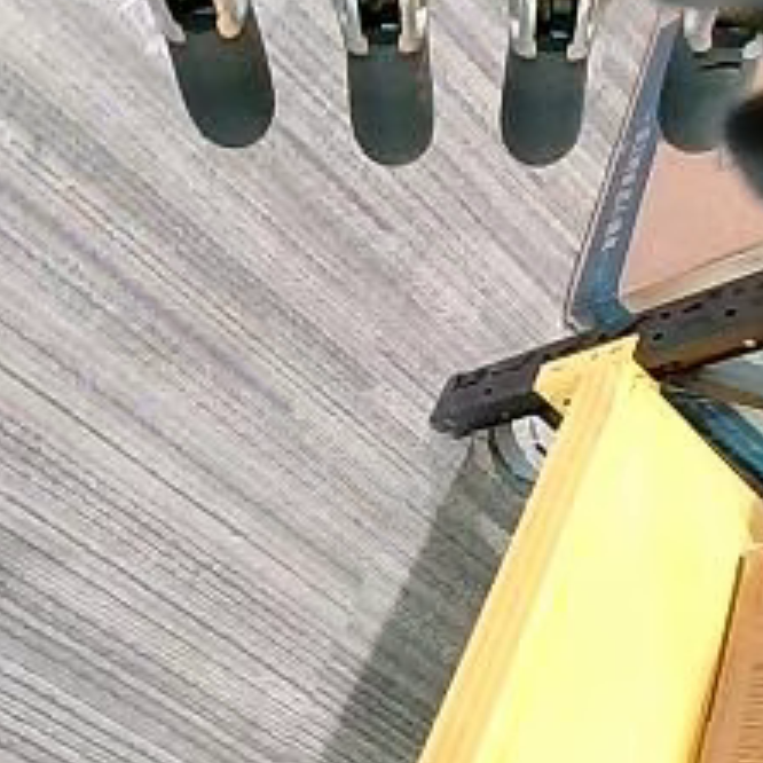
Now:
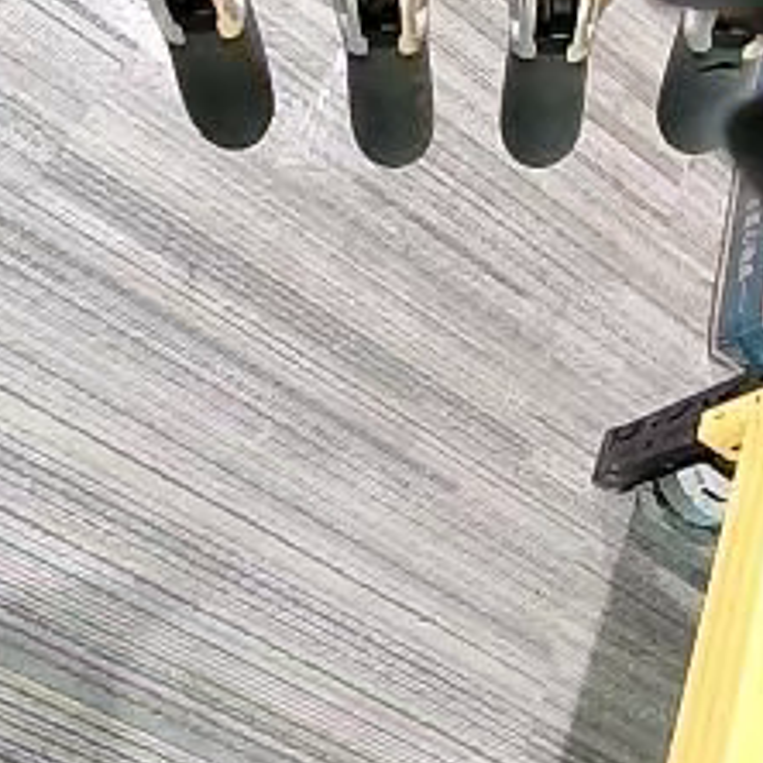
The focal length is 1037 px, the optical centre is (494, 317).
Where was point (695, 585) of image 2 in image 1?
[510, 533]
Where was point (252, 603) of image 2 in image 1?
[54, 492]
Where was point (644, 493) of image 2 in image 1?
[478, 441]
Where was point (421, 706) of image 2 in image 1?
[218, 616]
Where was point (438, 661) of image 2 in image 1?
[243, 575]
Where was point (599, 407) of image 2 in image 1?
[447, 352]
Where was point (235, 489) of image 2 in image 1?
[53, 373]
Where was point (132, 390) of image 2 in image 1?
out of view
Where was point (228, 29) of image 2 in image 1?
on the gripper
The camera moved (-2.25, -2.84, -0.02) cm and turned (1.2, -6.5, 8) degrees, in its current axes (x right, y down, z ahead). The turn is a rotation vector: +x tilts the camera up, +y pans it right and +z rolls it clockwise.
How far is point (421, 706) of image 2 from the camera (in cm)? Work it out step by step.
Same point in image 1: (218, 616)
Lens distortion: small
With the camera's turn undone = (218, 616) rotated by (-1.2, 6.5, -8) degrees = (384, 660)
Parallax in y = 660 - 706 = -46 px
Pixels from centre = 660 - 317 = 343 px
Depth = (focal length · move down - pixels from centre · move ahead) / parallax = (1037 · (-2.84) - 343 · (-0.02)) / (-46) = (-2945.08 - (-6.86)) / (-46) = -2938.22 / (-46) = 63.9 cm
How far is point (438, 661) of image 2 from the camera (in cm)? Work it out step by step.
Same point in image 1: (243, 575)
Lens distortion: small
With the camera's turn undone = (243, 575) rotated by (-1.2, 6.5, -8) degrees = (402, 617)
Parallax in y = 617 - 661 = -44 px
Pixels from centre = 617 - 317 = 300 px
Depth = (focal length · move down - pixels from centre · move ahead) / parallax = (1037 · (-2.84) - 300 · (-0.02)) / (-44) = (-2945.08 - (-6)) / (-44) = -2939.08 / (-44) = 66.8 cm
